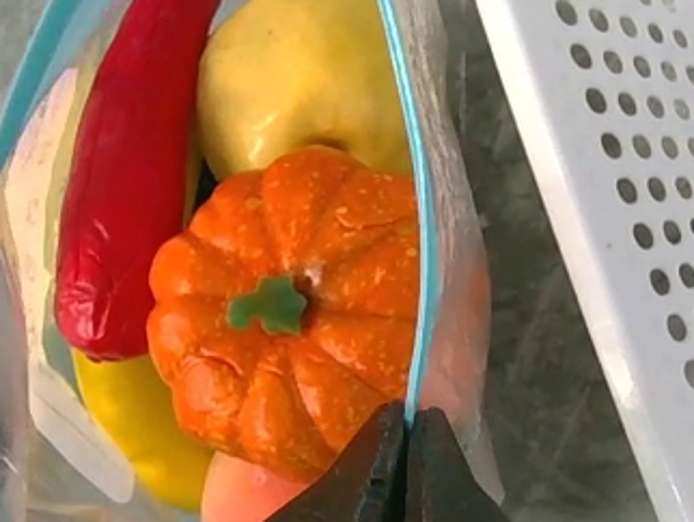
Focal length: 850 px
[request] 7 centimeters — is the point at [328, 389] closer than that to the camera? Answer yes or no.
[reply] No.
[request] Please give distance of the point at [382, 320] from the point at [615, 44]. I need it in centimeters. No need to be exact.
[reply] Close to 10 centimeters.
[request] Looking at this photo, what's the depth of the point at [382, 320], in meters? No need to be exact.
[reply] The point at [382, 320] sits about 0.18 meters away.
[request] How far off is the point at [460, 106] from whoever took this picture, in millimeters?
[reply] Close to 313 millimeters.
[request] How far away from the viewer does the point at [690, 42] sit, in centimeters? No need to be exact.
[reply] Roughly 23 centimeters from the viewpoint.
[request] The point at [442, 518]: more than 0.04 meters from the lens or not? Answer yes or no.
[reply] Yes.
